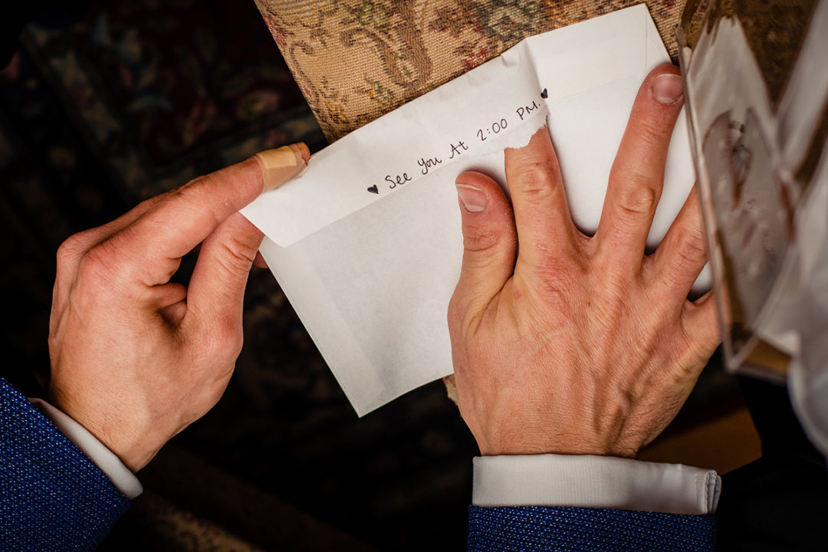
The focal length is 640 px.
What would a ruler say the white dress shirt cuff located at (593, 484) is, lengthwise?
Roughly 11.0 cm.
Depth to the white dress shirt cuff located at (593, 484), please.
Roughly 27.9 cm.
